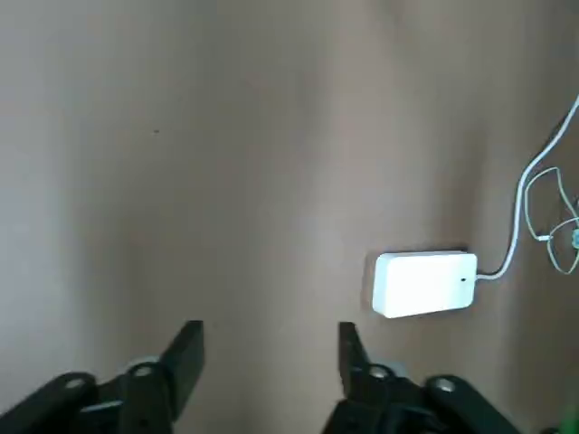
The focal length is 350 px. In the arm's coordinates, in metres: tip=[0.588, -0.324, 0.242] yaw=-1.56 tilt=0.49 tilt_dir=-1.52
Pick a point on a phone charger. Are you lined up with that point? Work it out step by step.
Phone charger: at (417, 282)
Going straight down, the gripper lands at: (178, 247)
Error right in the picture: about 0.320 m
Error up in the picture: about -0.074 m
Picture right, in the arm's axes = (cos(yaw), sin(yaw)) = (cos(-1.56), sin(-1.56)) = (0.011, -1.000)
Picture up, in the arm's axes = (-sin(yaw), cos(yaw)) = (1.000, 0.011)
Move = error right * picture right + error up * picture up = 0.320 * (0.011, -1.000) + (-0.074) * (1.000, 0.011) = (-0.070, -0.321) m
New position = tip + move = (0.588, -0.324) + (-0.070, -0.321) = (0.518, -0.645) m
Distance to move = sqrt((-0.070)^2 + (-0.321)^2) = 0.329 m
Lined up (within 0.02 m)? 0.329 >= 0.02, so no
